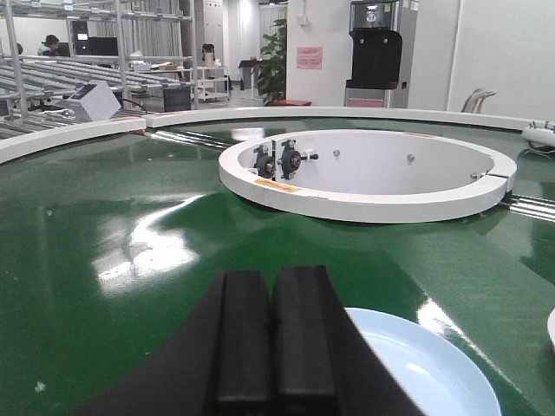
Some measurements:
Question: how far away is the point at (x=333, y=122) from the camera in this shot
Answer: It's about 61.1 inches away.

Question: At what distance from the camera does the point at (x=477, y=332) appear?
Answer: Maybe 15.7 inches.

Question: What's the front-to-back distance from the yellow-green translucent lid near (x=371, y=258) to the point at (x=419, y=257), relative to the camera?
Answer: I can't see the yellow-green translucent lid here.

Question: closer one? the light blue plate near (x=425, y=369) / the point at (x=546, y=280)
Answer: Pretty sure it's the light blue plate near (x=425, y=369).

